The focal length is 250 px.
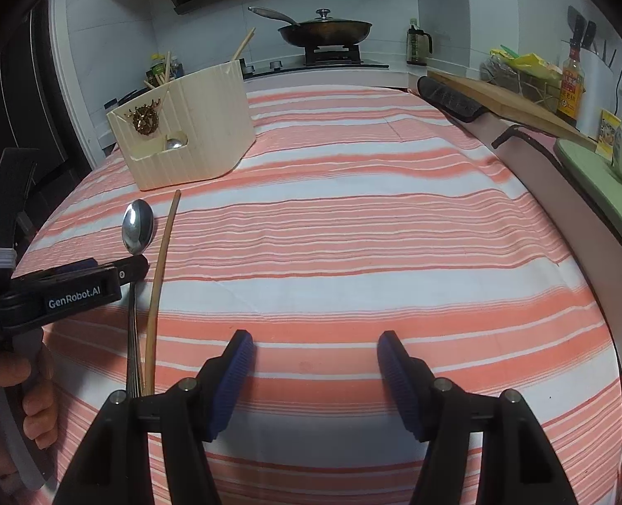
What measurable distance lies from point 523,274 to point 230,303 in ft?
0.647

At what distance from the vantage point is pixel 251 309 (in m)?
0.142

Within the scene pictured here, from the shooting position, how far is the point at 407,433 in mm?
85

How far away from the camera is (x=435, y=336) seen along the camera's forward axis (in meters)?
0.116

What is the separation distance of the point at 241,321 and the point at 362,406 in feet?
0.263

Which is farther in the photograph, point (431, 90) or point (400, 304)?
point (431, 90)

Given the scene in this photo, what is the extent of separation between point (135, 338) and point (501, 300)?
0.236 m

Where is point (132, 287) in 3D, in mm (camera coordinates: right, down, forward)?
(-140, 26, 161)

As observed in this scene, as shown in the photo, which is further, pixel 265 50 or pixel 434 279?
pixel 265 50

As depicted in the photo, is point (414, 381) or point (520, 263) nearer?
point (414, 381)

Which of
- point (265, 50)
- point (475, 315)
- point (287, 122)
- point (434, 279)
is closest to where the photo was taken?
point (475, 315)

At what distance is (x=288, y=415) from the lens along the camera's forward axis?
0.324 ft

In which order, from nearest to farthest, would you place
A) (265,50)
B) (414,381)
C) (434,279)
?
1. (414,381)
2. (434,279)
3. (265,50)

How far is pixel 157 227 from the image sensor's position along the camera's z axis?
214mm

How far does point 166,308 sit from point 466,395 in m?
0.171

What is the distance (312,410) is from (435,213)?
16.2 cm

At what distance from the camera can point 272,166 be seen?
0.851ft

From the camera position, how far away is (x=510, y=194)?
18.3 cm

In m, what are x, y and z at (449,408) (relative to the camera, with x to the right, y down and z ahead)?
(0.042, 0.047, 0.058)

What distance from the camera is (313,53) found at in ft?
2.191

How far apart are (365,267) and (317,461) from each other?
0.112m

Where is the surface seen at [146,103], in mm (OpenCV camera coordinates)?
(-172, -159, 190)

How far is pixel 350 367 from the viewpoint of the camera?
11.2 centimetres
